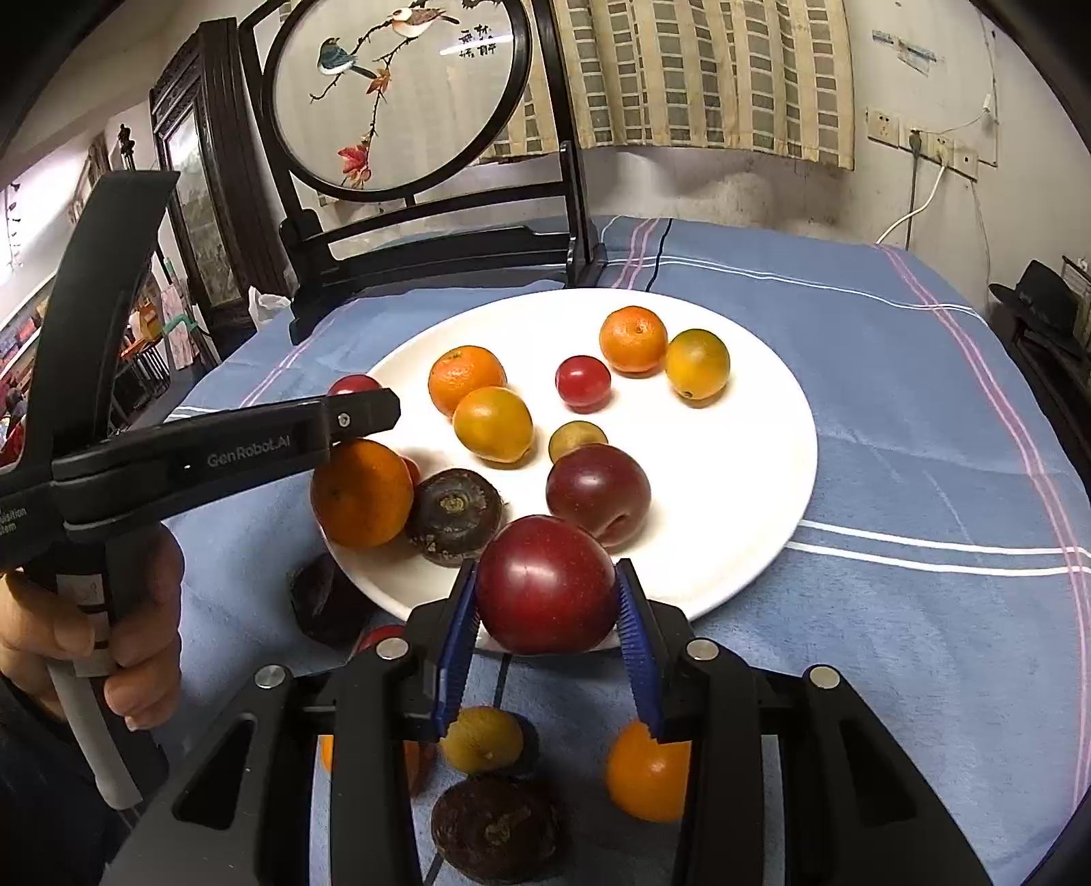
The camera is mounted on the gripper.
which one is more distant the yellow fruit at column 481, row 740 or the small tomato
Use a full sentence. Of the yellow fruit at column 481, row 740 and the small tomato, the camera is farther from the small tomato.
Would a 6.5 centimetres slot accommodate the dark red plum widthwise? Yes.
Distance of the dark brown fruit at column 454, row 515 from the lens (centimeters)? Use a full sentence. The depth of the dark brown fruit at column 454, row 515 is 17.0 centimetres.
